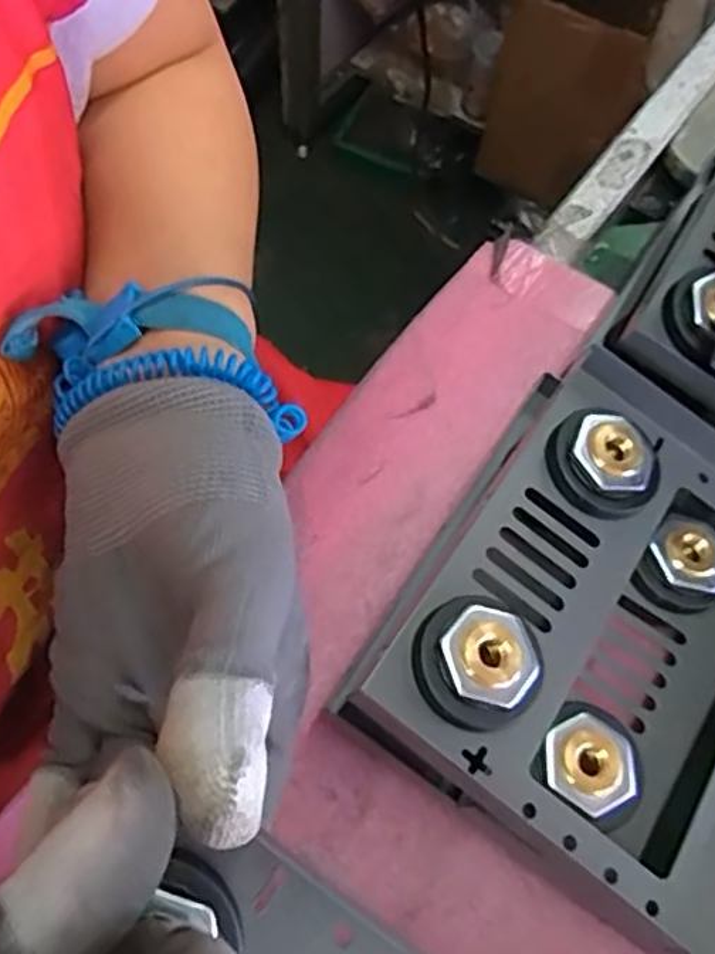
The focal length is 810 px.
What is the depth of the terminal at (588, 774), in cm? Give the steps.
Edge pixels: (546, 733), (638, 802)
True size ~ 3.5 cm
Apparent size = sqrt((638 - 546)**2 + (802 - 733)**2) = 115 px
Depth = focal length * true size / apparent size = 810 * 3.5 / 115 = 24.7 cm
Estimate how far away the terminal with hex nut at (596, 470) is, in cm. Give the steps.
Edge pixels: (548, 463), (658, 463)
True size ~ 3.7 cm
Apparent size = 658 - 548 = 110 px
Depth = focal length * true size / apparent size = 810 * 3.7 / 110 = 27.2 cm
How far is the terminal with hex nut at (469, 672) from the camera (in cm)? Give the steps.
Edge pixels: (477, 597), (478, 731)
True size ~ 4.0 cm
Apparent size = sqrt((478 - 477)**2 + (731 - 597)**2) = 134 px
Depth = focal length * true size / apparent size = 810 * 4.0 / 134 = 24.2 cm
